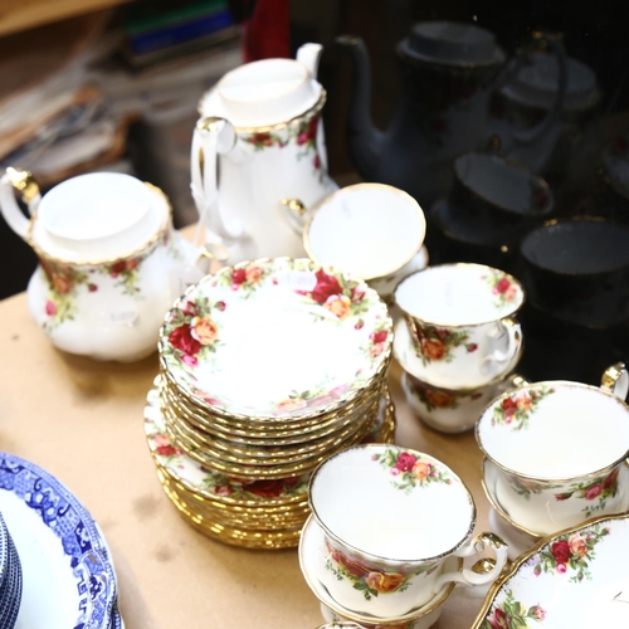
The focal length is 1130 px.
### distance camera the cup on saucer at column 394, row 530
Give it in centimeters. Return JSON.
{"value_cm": 68.1}

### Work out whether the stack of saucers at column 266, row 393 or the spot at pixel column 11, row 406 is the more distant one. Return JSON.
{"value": "spot at pixel column 11, row 406"}

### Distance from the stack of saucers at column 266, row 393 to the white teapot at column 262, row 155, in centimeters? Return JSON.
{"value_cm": 19.6}

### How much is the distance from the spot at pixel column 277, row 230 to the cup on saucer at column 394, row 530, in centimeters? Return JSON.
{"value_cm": 27.1}

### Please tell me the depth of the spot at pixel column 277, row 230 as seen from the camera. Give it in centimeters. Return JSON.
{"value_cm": 85.6}

